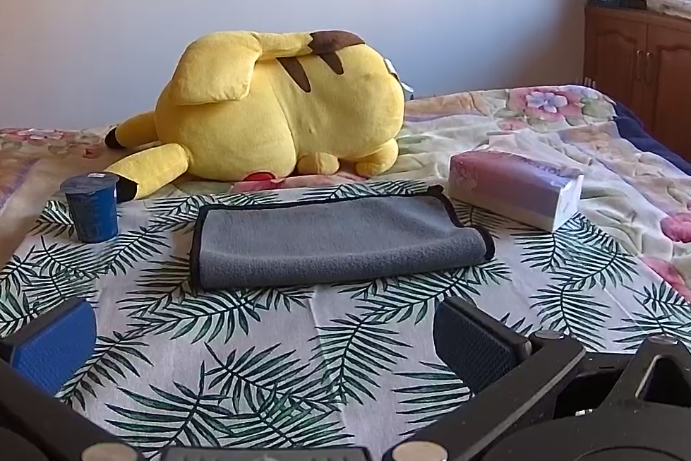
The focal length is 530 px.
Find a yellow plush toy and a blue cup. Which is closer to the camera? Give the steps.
Yellow plush toy: pixel (278, 116), depth ≈ 76.1 cm
Blue cup: pixel (92, 211), depth ≈ 55.3 cm
Depths: 55.3 < 76.1
Answer: blue cup
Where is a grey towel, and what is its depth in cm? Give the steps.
Pixel: (334, 243)
Endpoints: (190, 252), (482, 227)
Apparent span = sqrt((482 - 190)^2 + (252 - 227)^2) = 293 px
Actual span ≈ 28.5 cm
Depth = focal length * actual span / apparent span = 530 * 28.5 / 293 = 51.6 cm
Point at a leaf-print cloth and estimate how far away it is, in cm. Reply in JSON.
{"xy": [236, 370], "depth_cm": 36.7}
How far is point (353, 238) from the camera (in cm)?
53.2
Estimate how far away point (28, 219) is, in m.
0.652
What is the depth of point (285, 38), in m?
0.778
